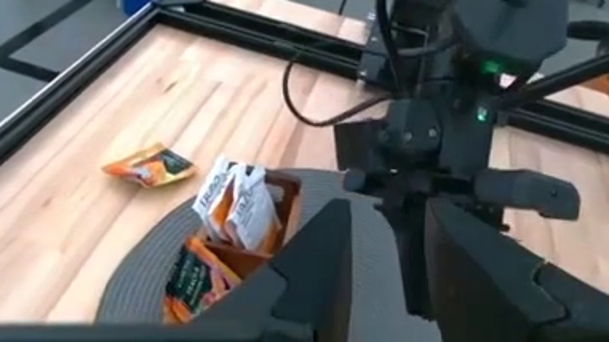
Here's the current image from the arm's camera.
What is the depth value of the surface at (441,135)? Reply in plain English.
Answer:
Somewhere near 32.3cm.
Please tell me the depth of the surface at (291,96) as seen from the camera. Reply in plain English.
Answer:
Roughly 68.3cm from the viewpoint.
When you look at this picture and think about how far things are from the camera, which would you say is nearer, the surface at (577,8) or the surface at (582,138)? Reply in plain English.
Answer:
Closer: the surface at (582,138)
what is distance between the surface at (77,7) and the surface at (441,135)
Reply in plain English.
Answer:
Best guess: 237.3cm.
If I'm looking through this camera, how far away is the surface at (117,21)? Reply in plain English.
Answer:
It's 228.1cm away.
